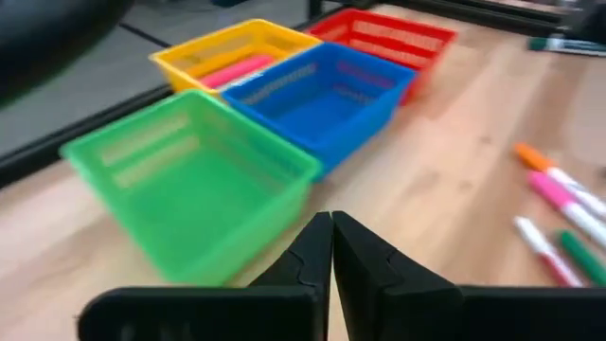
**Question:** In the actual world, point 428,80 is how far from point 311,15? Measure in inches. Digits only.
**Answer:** 12.3

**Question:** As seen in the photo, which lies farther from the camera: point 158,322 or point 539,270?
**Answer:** point 539,270

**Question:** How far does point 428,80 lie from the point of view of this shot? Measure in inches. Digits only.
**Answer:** 15.6

